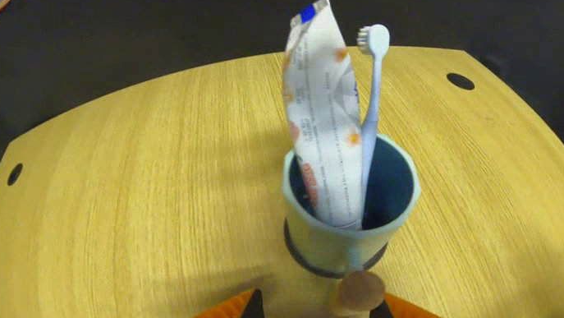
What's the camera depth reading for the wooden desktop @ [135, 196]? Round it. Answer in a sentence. The depth is 10 inches.
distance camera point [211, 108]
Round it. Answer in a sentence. That's 13 inches.
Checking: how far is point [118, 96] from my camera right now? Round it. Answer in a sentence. The camera is 16 inches from point [118, 96].
